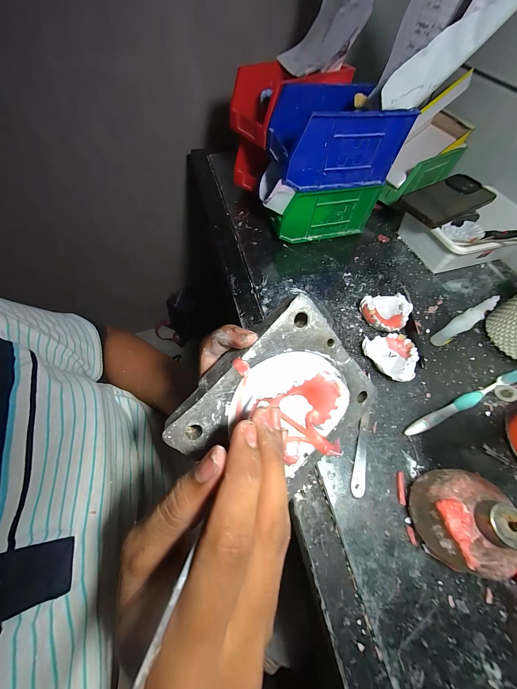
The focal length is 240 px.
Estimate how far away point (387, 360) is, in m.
0.293
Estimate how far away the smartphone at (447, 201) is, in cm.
39.5
